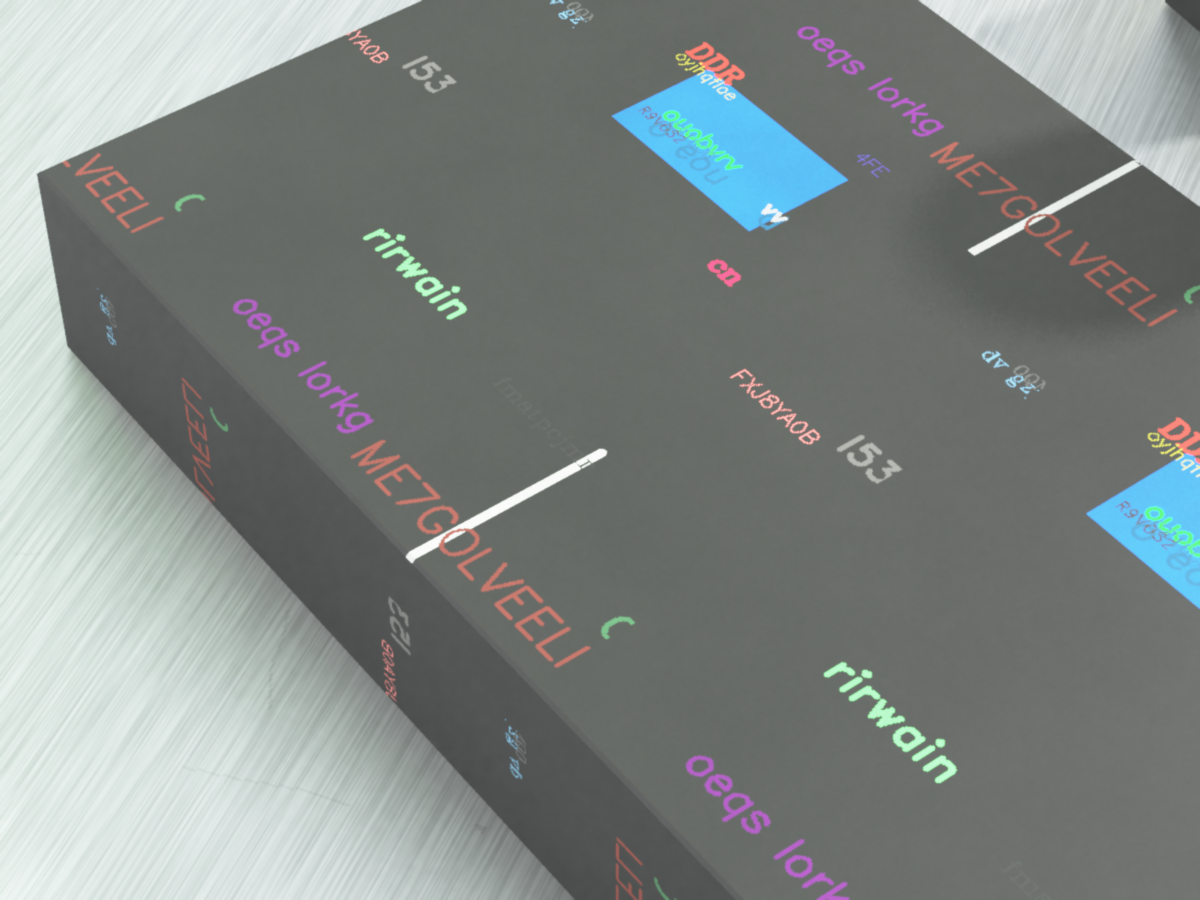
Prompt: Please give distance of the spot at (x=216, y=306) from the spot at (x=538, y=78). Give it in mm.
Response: ~101 millimetres

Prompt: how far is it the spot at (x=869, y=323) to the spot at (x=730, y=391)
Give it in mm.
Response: ~36 millimetres

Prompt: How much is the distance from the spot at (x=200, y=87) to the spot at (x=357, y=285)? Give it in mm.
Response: ~153 millimetres

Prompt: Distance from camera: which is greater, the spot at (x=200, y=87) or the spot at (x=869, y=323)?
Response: the spot at (x=200, y=87)

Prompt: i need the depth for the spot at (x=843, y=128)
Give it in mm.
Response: ~675 millimetres

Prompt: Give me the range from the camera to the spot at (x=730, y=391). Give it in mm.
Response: ~617 millimetres

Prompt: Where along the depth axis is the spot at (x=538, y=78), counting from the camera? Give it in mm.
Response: ~688 millimetres

